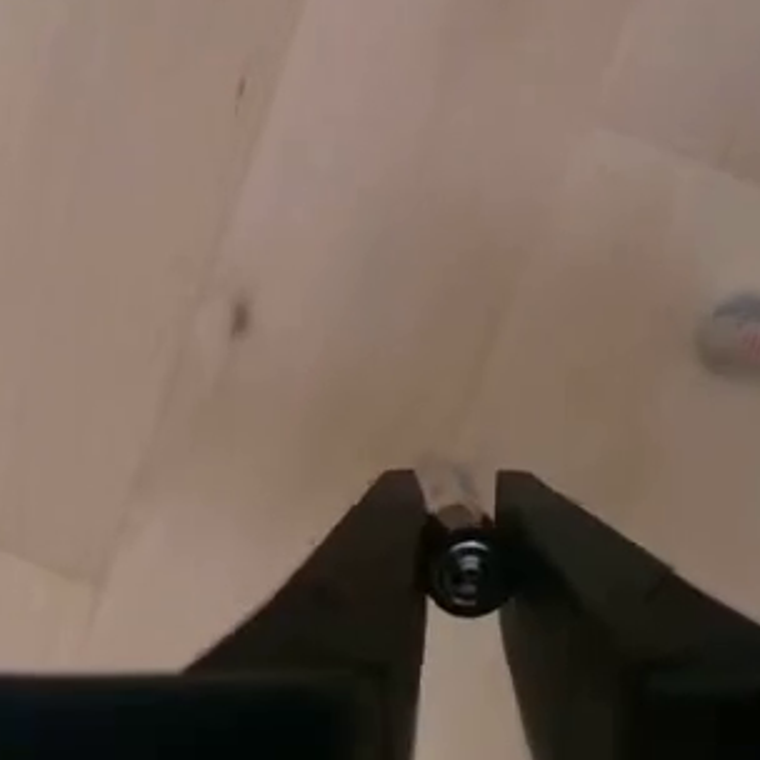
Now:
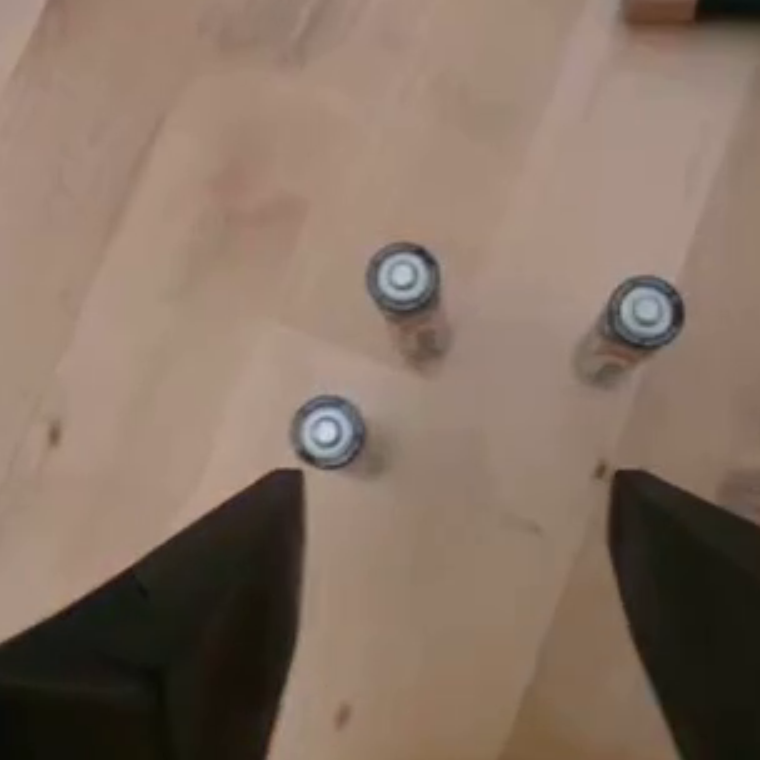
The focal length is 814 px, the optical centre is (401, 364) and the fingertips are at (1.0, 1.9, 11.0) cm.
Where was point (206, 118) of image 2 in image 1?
out of view
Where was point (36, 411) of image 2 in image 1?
[206, 281]
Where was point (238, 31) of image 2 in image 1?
out of view
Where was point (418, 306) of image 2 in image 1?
out of view
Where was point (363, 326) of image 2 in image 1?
out of view
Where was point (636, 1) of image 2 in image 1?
out of view
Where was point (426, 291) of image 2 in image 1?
out of view
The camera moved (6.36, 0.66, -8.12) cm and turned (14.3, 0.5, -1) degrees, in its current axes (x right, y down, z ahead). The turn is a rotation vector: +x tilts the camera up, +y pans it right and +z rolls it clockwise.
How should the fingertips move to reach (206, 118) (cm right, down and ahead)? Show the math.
In image 1: out of view, so can't triangulate
Depth by eye: about 22.2 cm
Right of the camera = (x - centre x) * depth / focal length = (206 - 401) * 22.2 / 814 = -5.3 cm
Down from the camera = (y - centre y) * depth / focal length = (118 - 364) * 22.2 / 814 = -6.7 cm
Offset = (right, down, depth) - fingertips = (-5.3, -6.7, 22.2) - (1.0, 1.9, 11.0) = (-6.3, -8.6, 11.2) cm
Would the fingertips close on that exact spot? no
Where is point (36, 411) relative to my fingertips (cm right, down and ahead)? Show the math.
In image 1: (206, 281)
Lens distortion: small
With the camera's turn undone = (206, 281) rotated by (-14.3, -0.5, 1) degrees = (197, 482)
Disparity in x = 197 - 36 = 161 px
Pixels from centre = 197 - 401 = -204 px
Depth = (focal length * move right - pixels from centre * move ahead) / disparity = (814 * 6.36 - (-204) * (-8.12)) / 161 = (5177.04 - 1656.48) / 161 = 3520.56 / 161 = 21.9 cm
Right of the camera = (x - centre x) * depth / focal length = (36 - 401) * 21.9 / 814 = -9.8 cm
Down from the camera = (y - centre y) * depth / focal length = (411 - 364) * 21.9 / 814 = 1.3 cm
Offset = (right, down, depth) - fingertips = (-9.8, 1.3, 21.9) - (1.0, 1.9, 11.0) = (-10.8, -0.6, 10.9) cm
Would the fingertips close on that exact spot? no
